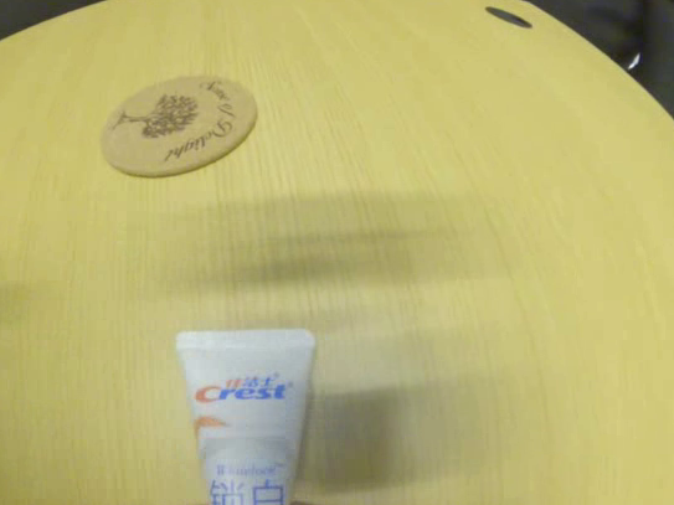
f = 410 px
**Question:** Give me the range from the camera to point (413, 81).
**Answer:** roughly 25.0 cm

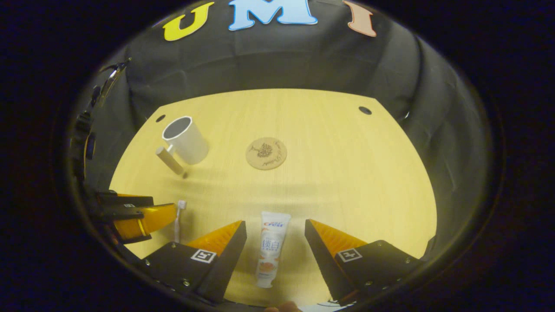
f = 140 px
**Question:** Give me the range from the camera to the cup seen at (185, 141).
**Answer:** roughly 23.6 cm

